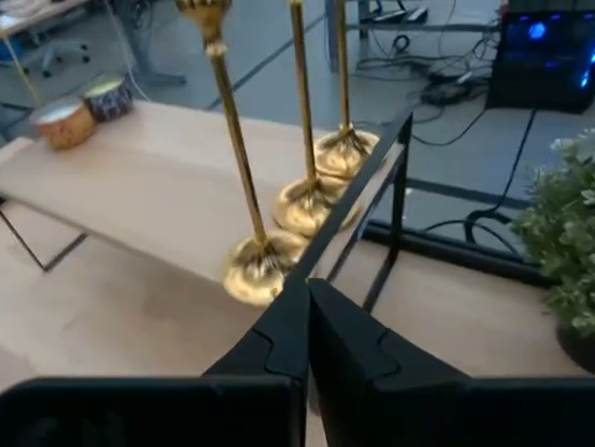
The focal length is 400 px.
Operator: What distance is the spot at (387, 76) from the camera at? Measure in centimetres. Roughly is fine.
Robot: 262 cm
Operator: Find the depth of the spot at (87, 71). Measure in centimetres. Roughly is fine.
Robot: 343 cm
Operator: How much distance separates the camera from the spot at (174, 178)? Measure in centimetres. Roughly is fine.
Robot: 37 cm
